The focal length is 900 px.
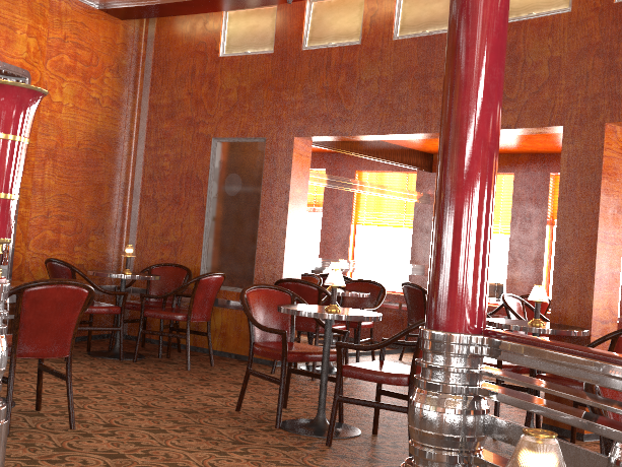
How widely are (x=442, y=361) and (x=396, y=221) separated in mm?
6764

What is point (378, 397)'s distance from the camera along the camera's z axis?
5.45 metres

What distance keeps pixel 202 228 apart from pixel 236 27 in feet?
6.44

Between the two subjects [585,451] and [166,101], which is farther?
[166,101]

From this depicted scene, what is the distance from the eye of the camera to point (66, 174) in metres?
8.14

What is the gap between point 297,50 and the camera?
808 cm

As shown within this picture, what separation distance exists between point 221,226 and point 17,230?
76.1 inches

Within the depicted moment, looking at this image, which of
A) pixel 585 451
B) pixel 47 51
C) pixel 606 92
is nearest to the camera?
pixel 585 451

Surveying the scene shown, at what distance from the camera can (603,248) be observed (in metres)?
5.93

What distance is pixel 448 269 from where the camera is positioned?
10.0ft

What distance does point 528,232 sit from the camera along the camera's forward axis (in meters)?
9.52

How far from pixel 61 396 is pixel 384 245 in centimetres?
462

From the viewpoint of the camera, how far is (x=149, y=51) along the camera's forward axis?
9057mm

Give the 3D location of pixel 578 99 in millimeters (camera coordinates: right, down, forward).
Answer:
(1792, -896, 6085)

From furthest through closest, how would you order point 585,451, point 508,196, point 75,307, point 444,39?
point 508,196
point 444,39
point 75,307
point 585,451

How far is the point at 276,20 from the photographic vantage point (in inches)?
325

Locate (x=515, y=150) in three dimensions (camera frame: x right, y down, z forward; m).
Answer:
(2.11, -0.86, 9.37)

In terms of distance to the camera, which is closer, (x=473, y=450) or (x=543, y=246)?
(x=473, y=450)

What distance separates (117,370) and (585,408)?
346 centimetres

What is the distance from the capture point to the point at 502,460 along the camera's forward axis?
2.99m

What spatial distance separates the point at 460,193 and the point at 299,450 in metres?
2.31

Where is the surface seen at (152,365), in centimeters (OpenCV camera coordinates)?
(-130, 109, 741)

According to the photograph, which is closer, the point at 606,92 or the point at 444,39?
the point at 606,92
